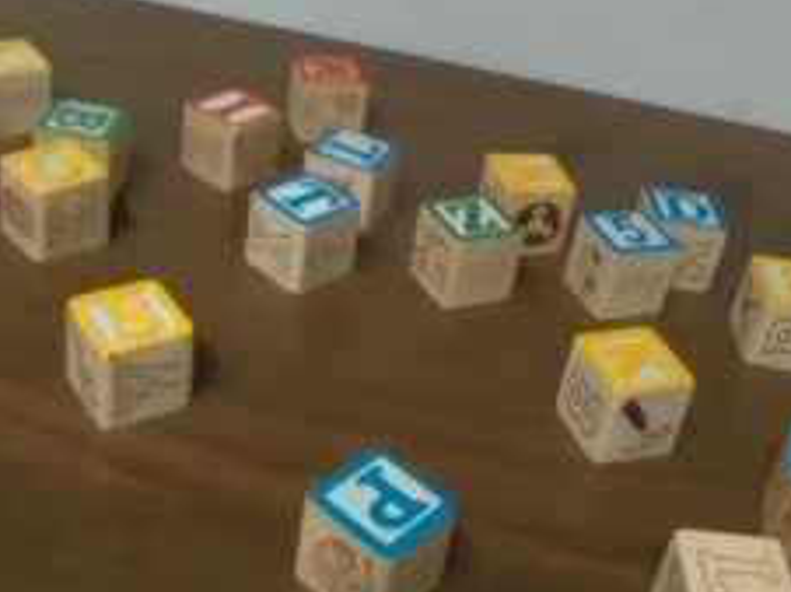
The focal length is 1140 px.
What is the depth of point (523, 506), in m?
0.350
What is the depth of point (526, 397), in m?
0.395
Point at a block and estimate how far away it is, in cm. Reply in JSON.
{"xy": [383, 509], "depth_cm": 29.7}
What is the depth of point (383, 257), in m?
0.454
